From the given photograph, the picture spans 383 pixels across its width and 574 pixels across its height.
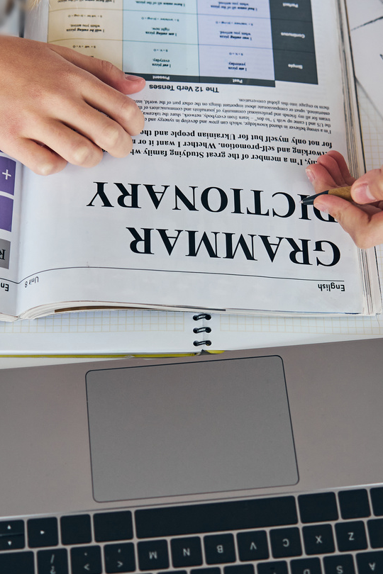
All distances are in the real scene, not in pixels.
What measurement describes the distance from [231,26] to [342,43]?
0.28 feet

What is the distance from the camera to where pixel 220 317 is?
0.57 meters

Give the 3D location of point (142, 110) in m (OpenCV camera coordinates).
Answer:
(-0.03, -0.12, 0.61)

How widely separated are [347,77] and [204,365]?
25cm

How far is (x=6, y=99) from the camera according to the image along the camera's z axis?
579 millimetres

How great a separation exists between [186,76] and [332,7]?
0.13m

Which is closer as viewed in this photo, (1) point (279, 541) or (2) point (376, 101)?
(1) point (279, 541)

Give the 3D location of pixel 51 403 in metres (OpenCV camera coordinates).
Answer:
(-0.09, 0.07, 0.53)

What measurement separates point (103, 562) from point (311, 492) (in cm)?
13

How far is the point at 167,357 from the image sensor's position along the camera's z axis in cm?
55

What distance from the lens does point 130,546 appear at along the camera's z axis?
50 cm

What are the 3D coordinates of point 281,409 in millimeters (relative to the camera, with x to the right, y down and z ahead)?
(55, 75, 529)

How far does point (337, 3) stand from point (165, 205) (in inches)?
8.7

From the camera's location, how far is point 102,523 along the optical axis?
1.64ft

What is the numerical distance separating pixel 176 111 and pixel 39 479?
27 centimetres

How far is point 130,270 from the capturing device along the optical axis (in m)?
0.56

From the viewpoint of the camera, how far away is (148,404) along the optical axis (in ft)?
1.74

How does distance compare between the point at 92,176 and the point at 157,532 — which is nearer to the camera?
the point at 157,532

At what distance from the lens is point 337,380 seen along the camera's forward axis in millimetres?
539

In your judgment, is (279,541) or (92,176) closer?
(279,541)

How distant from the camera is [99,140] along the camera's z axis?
1.90ft
